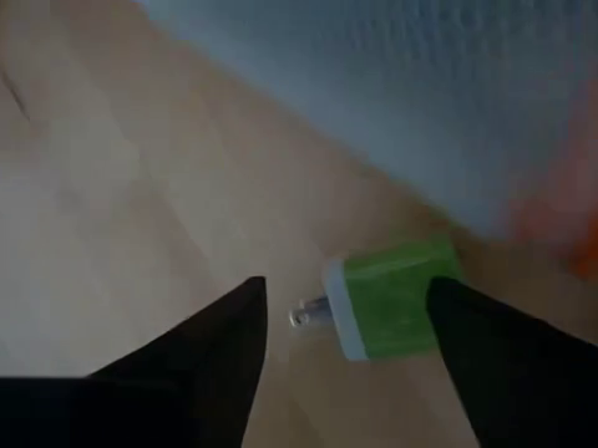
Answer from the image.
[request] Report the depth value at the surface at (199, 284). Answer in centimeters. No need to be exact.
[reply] 17 cm
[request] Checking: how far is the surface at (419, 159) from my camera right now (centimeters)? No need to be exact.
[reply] 14 cm
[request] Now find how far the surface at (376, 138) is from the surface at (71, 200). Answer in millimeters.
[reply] 141 mm
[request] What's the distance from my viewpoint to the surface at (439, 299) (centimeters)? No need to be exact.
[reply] 10 cm
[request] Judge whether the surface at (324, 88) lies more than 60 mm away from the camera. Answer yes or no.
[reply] yes
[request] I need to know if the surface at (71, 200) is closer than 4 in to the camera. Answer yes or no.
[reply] no
